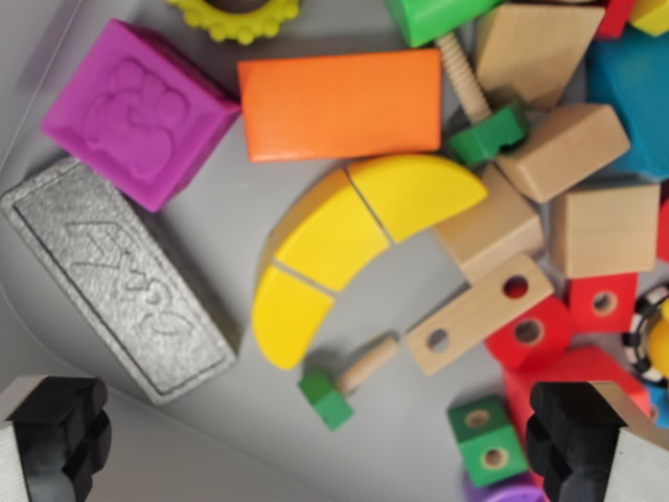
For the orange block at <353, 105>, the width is 45mm.
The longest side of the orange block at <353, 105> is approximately 91mm.
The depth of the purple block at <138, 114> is 214mm.
